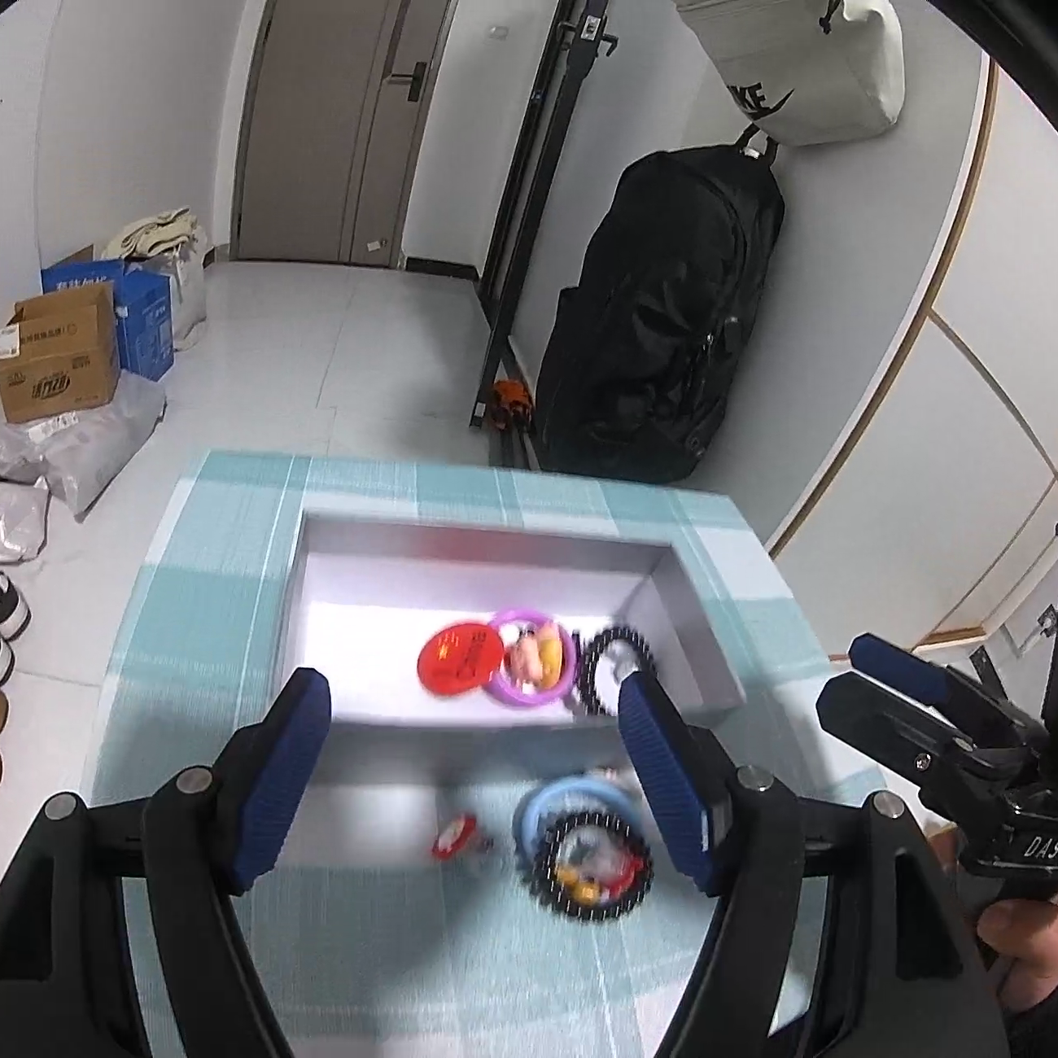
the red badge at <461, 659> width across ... 4.2 cm
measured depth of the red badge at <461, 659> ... 22.7 cm
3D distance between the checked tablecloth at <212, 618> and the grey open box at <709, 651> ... 23.6 cm
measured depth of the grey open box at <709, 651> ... 20.6 cm
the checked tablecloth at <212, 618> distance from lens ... 22.4 cm
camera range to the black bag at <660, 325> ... 43.7 cm
